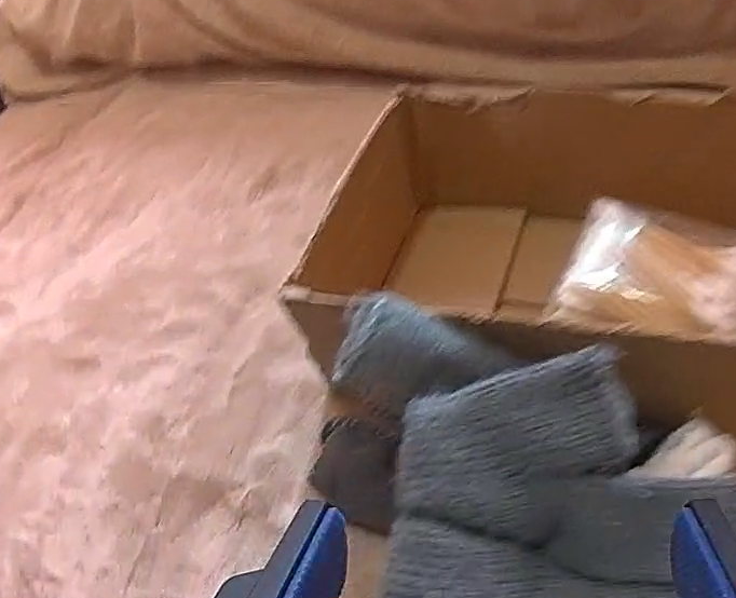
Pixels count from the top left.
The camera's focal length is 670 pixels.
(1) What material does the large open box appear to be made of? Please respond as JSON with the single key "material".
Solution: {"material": "cardboard"}
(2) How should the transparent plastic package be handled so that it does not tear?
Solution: Grip it gently and lift slowly.
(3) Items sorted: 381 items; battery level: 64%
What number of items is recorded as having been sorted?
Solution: 381 items
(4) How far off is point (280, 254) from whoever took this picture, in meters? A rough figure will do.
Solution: about 0.35 m
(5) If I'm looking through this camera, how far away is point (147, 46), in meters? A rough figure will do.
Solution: about 0.58 m
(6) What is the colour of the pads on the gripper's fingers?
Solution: Blue.
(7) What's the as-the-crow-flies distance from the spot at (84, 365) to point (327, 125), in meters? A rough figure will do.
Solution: about 0.22 m
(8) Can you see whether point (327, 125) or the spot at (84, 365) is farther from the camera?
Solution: point (327, 125)
